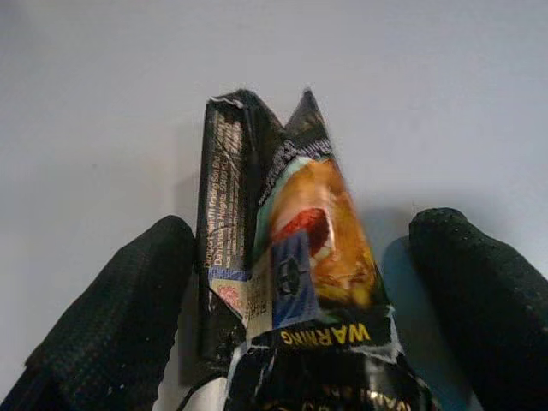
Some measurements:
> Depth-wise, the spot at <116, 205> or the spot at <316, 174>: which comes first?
The spot at <316, 174>
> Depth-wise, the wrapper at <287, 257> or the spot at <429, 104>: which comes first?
The wrapper at <287, 257>
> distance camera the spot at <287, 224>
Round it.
~3 inches
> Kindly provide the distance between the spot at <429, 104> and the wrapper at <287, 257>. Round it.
~4 inches
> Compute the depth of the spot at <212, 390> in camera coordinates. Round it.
~3 inches
